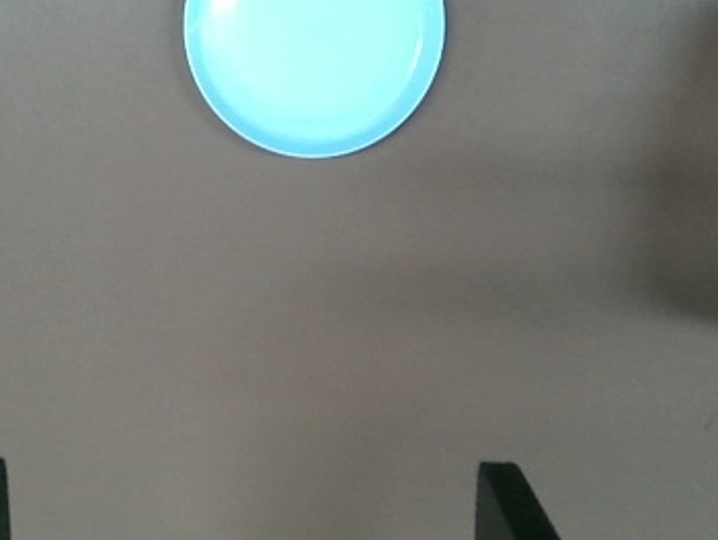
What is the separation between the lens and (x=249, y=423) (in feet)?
2.13

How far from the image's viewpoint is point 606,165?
617 mm

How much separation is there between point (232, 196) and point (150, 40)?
0.13 metres

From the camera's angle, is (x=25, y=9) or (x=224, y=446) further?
(x=224, y=446)

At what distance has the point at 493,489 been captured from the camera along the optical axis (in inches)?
5.74

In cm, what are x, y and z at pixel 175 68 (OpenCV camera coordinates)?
(-13.6, -14.9, 57.1)

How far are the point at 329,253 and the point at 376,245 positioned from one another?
0.04 m

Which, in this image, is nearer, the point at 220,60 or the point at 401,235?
the point at 220,60

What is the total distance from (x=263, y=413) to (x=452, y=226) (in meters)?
0.21

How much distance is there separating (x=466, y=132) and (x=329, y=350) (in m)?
0.20

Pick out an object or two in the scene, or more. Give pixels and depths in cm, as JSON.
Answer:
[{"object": "blue plate", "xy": [314, 25], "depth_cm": 56.6}]

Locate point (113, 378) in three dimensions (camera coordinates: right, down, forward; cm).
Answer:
(-19.7, 8.7, 63.1)

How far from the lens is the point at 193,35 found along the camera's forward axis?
0.56 meters

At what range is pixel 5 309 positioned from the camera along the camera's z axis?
60.9 centimetres

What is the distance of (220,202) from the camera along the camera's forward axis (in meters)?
0.60

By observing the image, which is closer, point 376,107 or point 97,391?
point 376,107

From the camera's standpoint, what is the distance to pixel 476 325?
0.64m

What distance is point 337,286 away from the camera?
2.052 feet
